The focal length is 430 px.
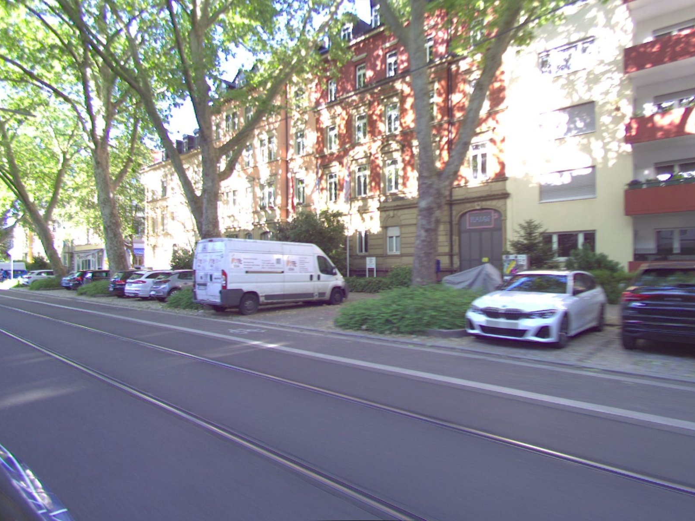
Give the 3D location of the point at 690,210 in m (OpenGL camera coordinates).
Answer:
(12.61, 1.78, -15.38)

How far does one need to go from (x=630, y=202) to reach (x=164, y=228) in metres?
44.0

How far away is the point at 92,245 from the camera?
207ft

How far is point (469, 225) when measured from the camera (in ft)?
73.8

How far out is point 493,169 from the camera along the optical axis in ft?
69.9

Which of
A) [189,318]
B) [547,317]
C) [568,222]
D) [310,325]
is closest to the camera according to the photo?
[547,317]

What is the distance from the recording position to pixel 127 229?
1808 inches

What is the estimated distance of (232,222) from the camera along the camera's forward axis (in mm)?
36752

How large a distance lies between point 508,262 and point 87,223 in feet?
139

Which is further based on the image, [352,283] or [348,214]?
[348,214]

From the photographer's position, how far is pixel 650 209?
16142 millimetres

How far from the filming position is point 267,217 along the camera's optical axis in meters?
33.4

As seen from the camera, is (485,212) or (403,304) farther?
(485,212)

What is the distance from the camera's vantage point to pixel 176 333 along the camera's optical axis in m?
10.4

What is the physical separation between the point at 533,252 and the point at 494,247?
13.6ft

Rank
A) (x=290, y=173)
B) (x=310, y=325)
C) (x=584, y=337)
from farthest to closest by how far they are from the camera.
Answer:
(x=290, y=173)
(x=310, y=325)
(x=584, y=337)

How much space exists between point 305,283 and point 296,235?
27.7 ft

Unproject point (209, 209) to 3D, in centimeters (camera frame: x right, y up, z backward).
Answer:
(-551, 196, -1757)

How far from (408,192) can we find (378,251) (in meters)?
3.98

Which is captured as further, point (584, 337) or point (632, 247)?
point (632, 247)

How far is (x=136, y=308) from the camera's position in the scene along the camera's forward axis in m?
19.0

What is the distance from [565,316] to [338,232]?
17371mm

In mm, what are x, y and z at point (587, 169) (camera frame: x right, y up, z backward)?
(10490, 3858, -18495)
